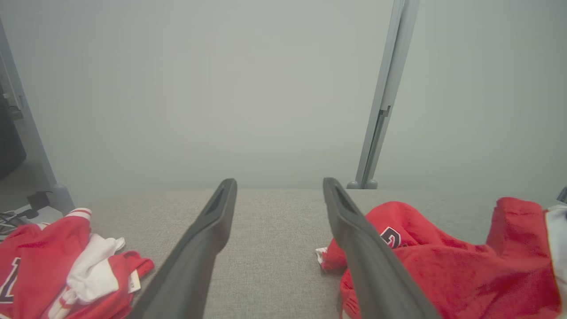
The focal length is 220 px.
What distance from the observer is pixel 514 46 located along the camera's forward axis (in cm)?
61.9

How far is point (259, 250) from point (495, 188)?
1.061 meters

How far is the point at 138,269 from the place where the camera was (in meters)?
0.232

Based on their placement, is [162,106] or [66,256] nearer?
[66,256]

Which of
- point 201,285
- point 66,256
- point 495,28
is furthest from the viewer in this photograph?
point 495,28

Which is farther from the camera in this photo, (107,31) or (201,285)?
(107,31)

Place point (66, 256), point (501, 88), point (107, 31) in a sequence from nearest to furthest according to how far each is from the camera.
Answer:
point (66, 256) < point (107, 31) < point (501, 88)

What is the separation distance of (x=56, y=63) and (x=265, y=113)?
1.760ft

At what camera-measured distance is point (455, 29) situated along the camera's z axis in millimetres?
592

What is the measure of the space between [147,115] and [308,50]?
1.552 feet

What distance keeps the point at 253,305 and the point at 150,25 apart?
2.075 feet

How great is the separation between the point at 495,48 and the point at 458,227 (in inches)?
25.28

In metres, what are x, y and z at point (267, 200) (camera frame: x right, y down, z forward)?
(-0.029, 0.060, 0.404)

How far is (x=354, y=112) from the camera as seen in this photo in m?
0.666

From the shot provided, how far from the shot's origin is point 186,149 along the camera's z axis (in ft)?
2.121

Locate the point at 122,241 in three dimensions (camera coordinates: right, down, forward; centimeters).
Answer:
(-20.7, 9.4, 27.3)

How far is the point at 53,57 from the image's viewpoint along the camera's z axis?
0.504 meters

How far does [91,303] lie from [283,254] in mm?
193

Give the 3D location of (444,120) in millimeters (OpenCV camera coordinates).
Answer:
(536, -159, 711)

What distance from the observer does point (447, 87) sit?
664 millimetres

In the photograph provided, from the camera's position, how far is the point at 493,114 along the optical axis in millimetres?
715

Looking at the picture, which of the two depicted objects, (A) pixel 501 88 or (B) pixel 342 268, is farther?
(A) pixel 501 88

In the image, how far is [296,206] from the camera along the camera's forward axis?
1.270 ft
